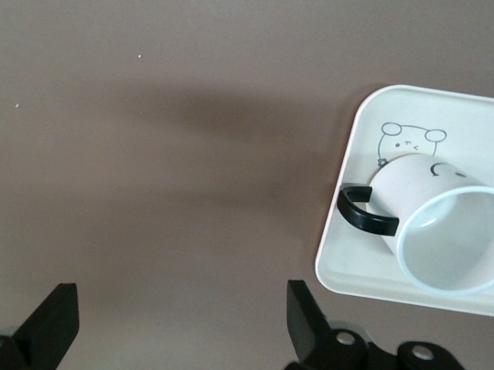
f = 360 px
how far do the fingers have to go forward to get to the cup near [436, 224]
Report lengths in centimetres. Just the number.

18.0

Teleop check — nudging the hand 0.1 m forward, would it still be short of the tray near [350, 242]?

Yep.

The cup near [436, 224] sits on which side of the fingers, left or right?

right

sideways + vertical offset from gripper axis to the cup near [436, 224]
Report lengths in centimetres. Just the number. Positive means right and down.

23.6, 2.2

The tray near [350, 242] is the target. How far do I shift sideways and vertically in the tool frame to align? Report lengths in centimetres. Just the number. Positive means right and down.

15.6, 4.4

